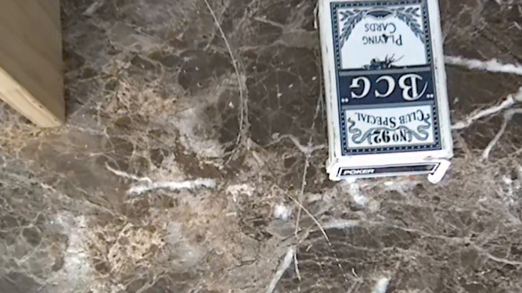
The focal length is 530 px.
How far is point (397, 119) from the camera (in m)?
0.282
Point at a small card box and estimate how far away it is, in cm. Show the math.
Location: (382, 28)
Endpoints: (325, 91), (445, 84)
Size in the image = √((445 - 325)² + (91 - 84)²) = 120 px
Real size ≈ 6.5 cm
Distance = focal length · real size / size in the image = 530 · 6.5 / 120 = 28.7 cm
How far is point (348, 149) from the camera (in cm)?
27.9
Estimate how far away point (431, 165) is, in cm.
28.5
